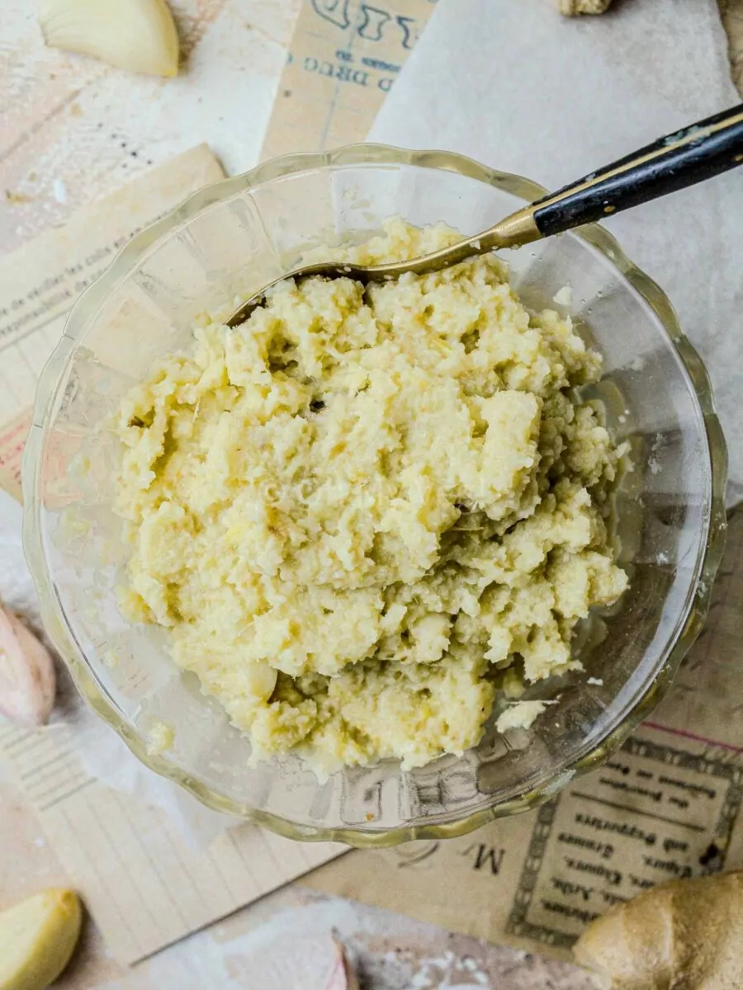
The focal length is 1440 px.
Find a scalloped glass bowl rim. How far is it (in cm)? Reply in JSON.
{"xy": [120, 272], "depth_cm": 28.2}
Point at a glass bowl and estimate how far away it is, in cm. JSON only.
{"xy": [236, 268], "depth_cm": 29.4}
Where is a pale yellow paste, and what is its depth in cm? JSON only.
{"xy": [371, 505], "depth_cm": 25.0}
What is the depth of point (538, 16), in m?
0.312
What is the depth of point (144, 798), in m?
0.321
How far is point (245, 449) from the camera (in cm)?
25.4
